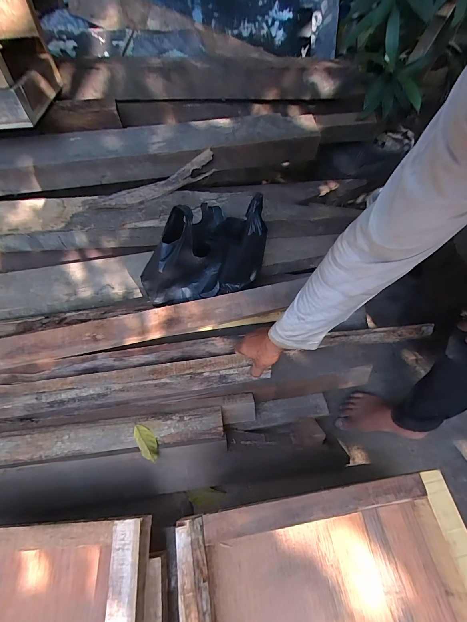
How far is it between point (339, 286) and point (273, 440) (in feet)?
1.65

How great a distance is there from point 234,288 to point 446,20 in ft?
3.29

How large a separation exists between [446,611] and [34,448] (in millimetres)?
770

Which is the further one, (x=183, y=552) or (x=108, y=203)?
(x=108, y=203)

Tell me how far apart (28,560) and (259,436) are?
0.51m

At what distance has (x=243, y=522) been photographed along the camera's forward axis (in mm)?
419

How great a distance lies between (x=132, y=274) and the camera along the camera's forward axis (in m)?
0.78

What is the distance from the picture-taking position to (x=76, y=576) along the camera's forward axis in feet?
1.76

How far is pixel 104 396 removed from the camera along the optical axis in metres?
0.65

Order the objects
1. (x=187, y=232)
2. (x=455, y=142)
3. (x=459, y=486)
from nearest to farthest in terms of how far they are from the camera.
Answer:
(x=455, y=142) → (x=187, y=232) → (x=459, y=486)

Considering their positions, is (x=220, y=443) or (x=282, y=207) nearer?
(x=220, y=443)

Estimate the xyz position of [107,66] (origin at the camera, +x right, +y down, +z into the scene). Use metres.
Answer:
(-0.353, -0.684, 0.836)

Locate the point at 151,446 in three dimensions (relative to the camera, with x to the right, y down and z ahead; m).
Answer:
(-0.180, 0.299, 0.659)

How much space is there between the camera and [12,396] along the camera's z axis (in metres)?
0.62

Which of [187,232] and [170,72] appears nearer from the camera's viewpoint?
[187,232]

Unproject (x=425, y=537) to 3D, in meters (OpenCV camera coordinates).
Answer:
(0.295, 0.349, 0.460)

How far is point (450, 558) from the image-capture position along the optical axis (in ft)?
1.35

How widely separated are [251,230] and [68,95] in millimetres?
753

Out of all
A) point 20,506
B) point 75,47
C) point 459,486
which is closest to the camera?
point 20,506

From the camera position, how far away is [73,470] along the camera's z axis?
2.171ft

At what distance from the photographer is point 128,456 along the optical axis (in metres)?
0.67

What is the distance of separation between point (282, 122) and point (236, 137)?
0.484 feet

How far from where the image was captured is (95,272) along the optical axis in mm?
790
